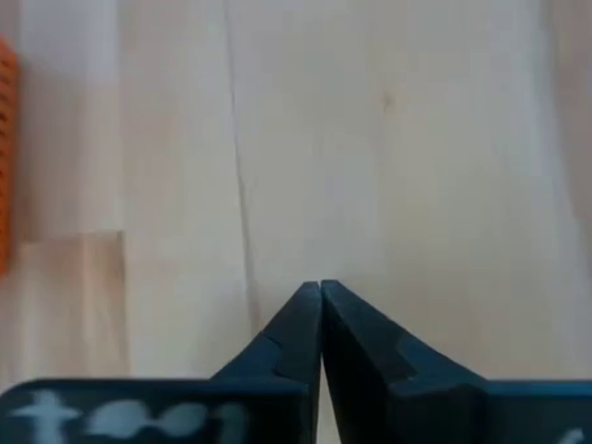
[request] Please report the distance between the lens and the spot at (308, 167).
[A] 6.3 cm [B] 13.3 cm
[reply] B
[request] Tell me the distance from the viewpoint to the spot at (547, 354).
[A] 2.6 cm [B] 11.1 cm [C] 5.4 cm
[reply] B
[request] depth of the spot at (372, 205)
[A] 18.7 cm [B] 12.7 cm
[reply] B
